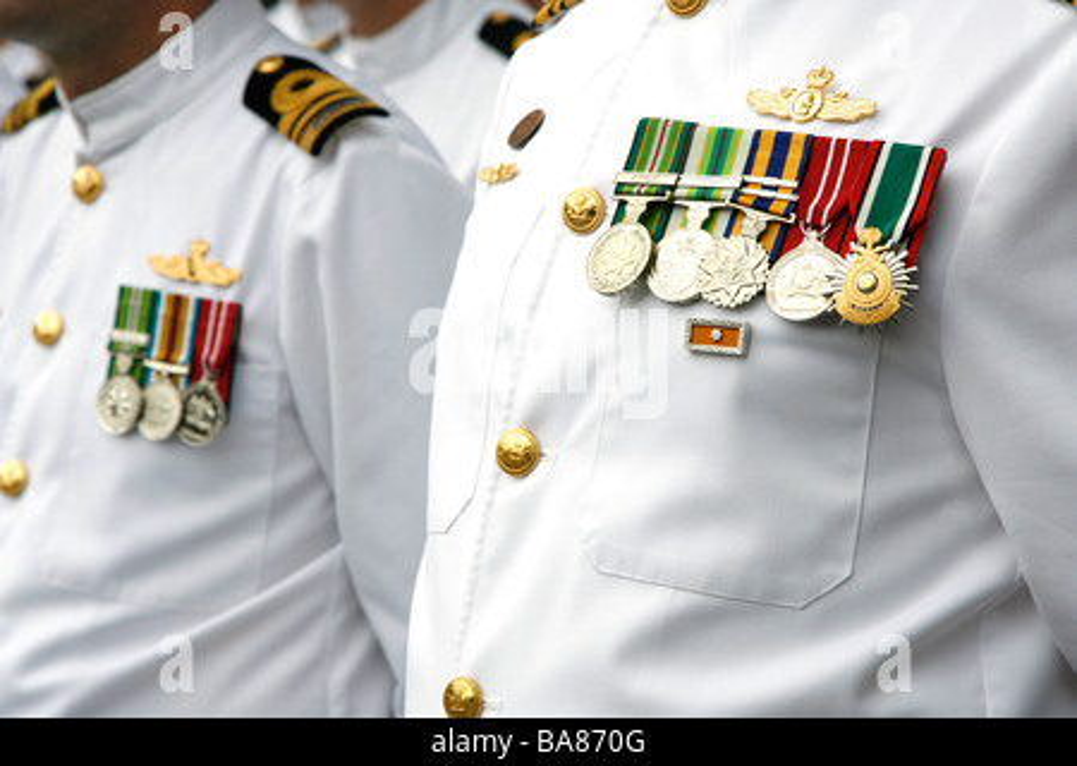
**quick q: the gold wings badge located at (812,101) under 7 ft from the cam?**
Yes

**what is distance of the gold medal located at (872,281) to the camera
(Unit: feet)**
3.8 ft

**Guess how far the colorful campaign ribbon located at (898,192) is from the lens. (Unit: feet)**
3.8 ft

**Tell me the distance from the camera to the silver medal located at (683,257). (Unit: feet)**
4.0 ft

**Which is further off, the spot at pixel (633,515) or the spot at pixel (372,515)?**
The spot at pixel (372,515)

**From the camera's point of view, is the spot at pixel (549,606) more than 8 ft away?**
No

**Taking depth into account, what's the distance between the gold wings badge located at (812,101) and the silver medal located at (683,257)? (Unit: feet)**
0.3 ft

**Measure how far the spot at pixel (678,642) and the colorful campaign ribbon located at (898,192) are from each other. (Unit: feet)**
0.8 ft

